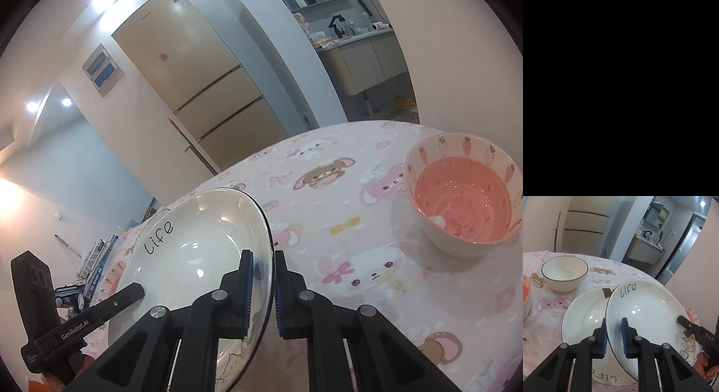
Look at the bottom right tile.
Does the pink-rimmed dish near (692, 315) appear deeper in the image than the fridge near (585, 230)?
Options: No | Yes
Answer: No
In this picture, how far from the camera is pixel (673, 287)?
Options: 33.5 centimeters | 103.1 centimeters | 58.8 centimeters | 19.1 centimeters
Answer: 58.8 centimeters
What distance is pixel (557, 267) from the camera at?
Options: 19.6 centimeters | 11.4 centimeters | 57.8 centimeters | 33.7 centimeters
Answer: 19.6 centimeters
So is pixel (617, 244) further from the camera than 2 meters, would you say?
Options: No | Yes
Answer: No
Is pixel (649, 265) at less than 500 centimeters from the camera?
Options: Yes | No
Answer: Yes
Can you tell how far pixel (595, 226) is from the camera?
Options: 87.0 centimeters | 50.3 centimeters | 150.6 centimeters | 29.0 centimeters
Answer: 87.0 centimeters
